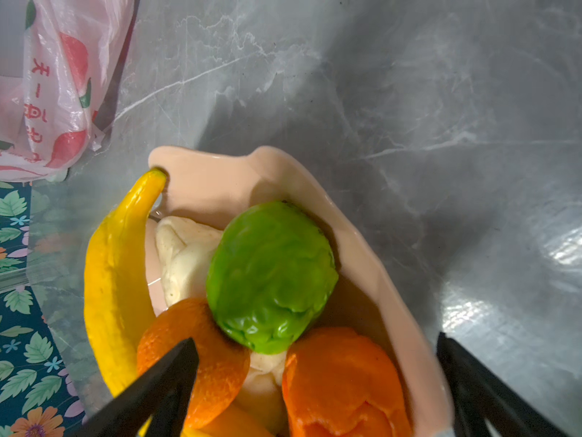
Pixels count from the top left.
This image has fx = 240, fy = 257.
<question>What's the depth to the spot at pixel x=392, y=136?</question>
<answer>~0.133m</answer>
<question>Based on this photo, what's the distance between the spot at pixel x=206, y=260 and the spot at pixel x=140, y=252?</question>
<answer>~0.052m</answer>
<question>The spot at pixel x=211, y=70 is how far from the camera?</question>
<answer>~0.205m</answer>
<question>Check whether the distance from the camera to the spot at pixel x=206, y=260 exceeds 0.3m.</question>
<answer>No</answer>
